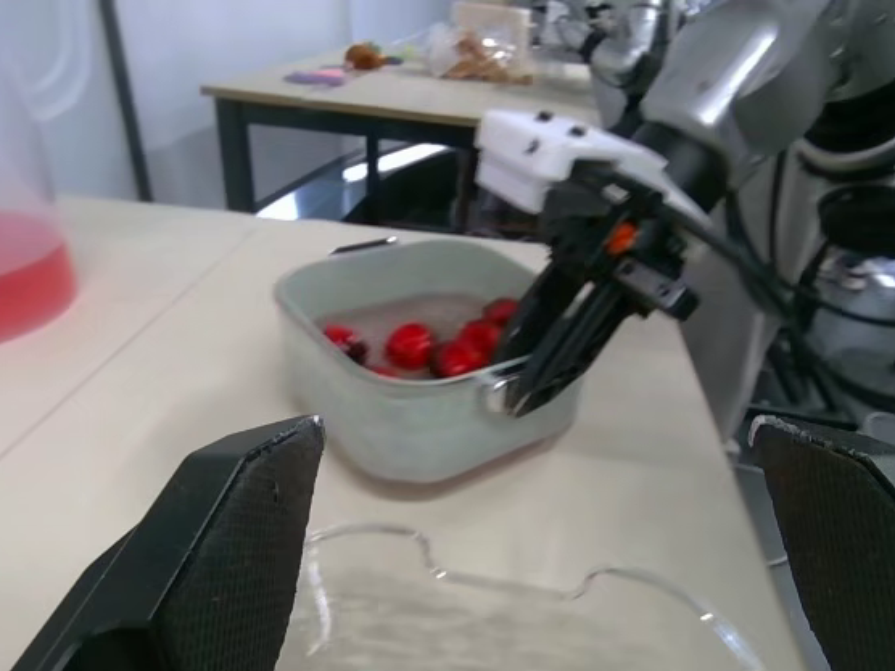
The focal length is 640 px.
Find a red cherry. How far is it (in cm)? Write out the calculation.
Location: (408, 349)
Opposite edges: (403, 367), (416, 323)
Span in pixels = sqrt((416 - 403)^2 + (367 - 323)^2) = 46 px
Actual span ≈ 2.9 cm
Distance = focal length * actual span / span in pixels = 640 * 2.9 / 46 = 40.3 cm
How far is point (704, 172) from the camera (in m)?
0.259
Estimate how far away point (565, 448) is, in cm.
37.5
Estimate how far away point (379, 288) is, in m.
0.419
